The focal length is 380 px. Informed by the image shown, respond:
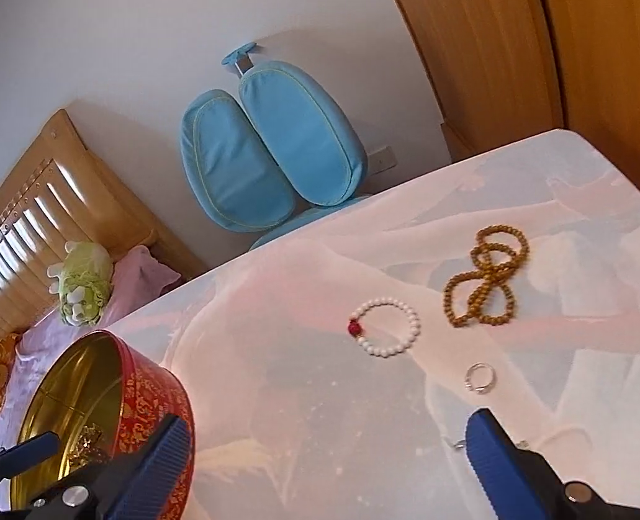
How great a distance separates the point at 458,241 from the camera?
316 millimetres

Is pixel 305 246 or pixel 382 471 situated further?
pixel 305 246

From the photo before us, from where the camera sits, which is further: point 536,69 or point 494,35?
point 494,35

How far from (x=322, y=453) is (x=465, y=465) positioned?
0.336 ft

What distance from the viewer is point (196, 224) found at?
1409mm

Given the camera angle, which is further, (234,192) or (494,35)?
(234,192)

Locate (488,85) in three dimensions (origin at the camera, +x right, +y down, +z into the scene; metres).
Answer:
(0.312, -0.342, 0.618)

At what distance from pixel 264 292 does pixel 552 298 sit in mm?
275

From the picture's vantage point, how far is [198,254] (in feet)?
4.939

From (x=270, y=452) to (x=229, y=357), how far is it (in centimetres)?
11.7

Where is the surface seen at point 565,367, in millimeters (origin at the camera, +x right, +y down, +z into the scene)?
(159, 65, 202)

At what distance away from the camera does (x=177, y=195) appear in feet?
4.296

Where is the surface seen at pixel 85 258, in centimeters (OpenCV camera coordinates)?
(-77.9, -2.9, 109.5)

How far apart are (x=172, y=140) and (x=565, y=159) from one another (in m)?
1.160

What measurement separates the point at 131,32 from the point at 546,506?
128.9 centimetres

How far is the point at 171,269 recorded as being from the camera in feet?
4.127

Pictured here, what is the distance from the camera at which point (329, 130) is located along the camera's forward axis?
0.826 metres

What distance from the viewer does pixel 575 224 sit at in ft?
0.873

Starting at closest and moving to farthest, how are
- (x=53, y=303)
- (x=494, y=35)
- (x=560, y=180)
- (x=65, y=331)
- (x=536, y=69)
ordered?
(x=560, y=180), (x=536, y=69), (x=494, y=35), (x=65, y=331), (x=53, y=303)

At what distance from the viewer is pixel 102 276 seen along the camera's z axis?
110.4 cm

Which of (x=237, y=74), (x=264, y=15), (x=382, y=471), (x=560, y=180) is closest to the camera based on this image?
(x=382, y=471)

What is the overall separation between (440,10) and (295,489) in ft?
2.756

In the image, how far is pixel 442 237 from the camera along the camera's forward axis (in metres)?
0.326
